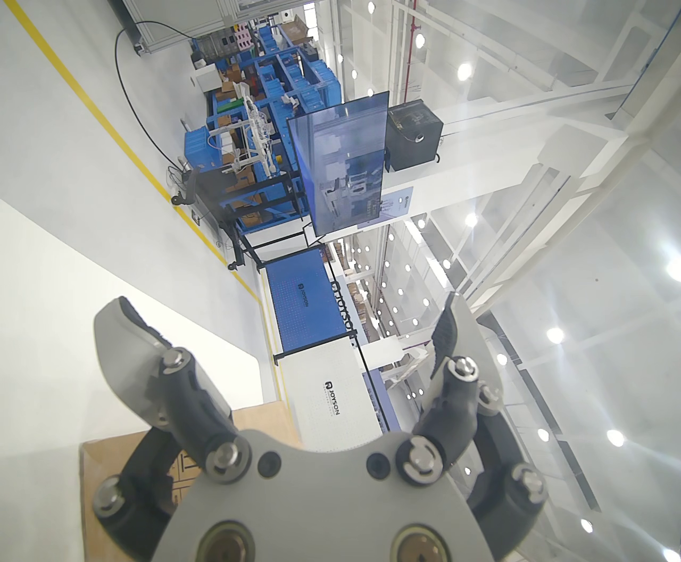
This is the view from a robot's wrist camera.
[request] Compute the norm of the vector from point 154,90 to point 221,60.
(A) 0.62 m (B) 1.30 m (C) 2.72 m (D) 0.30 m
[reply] C
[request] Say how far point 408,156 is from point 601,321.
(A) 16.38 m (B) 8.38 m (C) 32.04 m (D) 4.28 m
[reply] D
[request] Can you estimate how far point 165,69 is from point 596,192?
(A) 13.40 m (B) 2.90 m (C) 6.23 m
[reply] C
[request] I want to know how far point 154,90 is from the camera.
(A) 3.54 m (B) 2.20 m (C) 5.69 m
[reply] B
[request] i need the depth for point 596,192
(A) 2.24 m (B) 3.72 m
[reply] B
